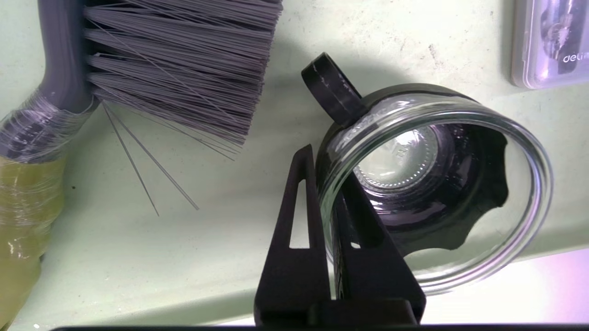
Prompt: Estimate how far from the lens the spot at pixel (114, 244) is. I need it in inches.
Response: 6.1 in

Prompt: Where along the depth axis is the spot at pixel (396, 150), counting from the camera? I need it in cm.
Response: 11.6 cm

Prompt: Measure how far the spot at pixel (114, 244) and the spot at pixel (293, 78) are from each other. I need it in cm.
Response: 12.7 cm

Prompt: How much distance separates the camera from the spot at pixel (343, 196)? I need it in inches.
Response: 3.8 in

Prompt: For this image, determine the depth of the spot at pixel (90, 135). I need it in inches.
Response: 5.5 in

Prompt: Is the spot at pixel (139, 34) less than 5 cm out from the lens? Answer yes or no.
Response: no

